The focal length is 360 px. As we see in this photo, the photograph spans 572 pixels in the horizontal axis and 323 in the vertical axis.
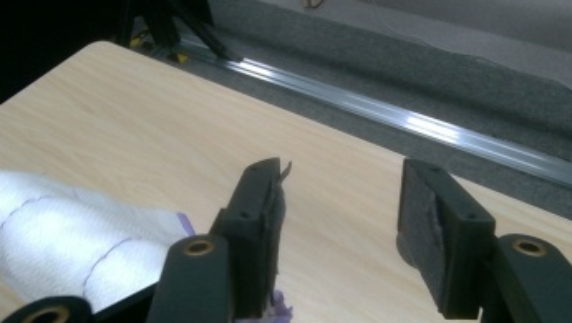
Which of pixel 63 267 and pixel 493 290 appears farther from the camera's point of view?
pixel 63 267

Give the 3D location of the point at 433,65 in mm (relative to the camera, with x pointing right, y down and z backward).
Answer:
(568, -370, -1350)

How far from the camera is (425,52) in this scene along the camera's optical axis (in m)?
1.40

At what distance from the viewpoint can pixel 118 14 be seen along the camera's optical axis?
1350 mm

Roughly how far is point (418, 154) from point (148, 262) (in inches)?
43.43

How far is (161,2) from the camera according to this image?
139.6cm

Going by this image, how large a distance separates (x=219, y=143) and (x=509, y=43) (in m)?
1.43

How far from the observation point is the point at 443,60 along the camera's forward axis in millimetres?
1360

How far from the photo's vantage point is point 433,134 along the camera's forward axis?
3.768ft

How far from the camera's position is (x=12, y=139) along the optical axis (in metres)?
0.45

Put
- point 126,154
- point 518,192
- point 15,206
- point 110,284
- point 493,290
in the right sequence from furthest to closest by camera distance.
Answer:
1. point 518,192
2. point 126,154
3. point 15,206
4. point 110,284
5. point 493,290

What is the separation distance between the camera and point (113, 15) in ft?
4.39

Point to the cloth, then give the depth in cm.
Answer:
(57, 237), 12.9 cm

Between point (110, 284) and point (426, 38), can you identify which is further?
point (426, 38)

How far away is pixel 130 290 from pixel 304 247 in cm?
22.7

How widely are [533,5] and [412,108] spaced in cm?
85.1

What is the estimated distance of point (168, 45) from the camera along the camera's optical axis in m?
1.58

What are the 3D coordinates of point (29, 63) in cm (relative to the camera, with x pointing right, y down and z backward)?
(-79.7, -30.5, -116.5)
